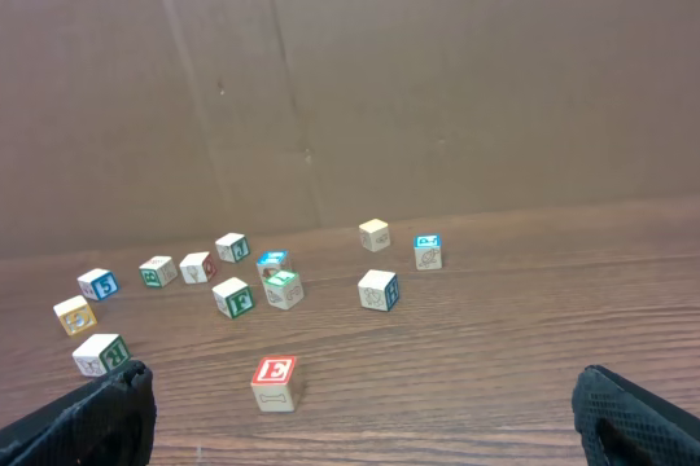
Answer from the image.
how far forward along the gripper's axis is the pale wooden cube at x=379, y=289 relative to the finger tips 29.0 centimeters.
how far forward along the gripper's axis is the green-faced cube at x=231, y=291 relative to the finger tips 31.5 centimeters.
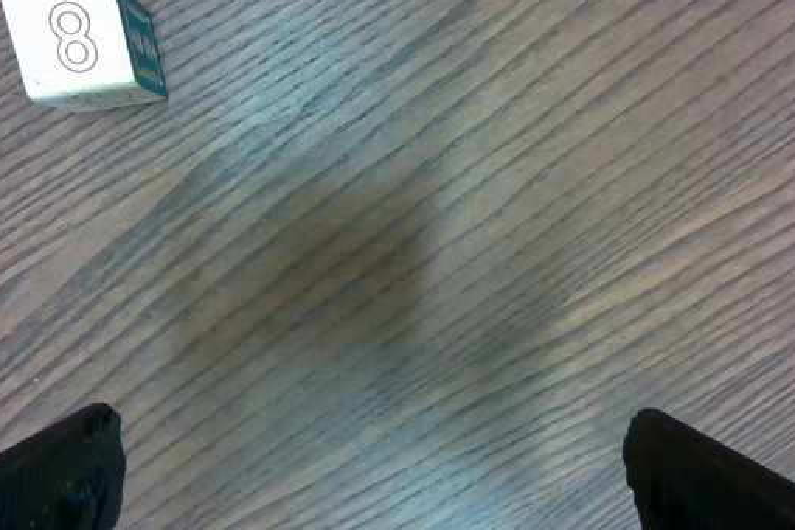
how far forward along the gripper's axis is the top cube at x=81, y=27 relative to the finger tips 8.1 centimeters.
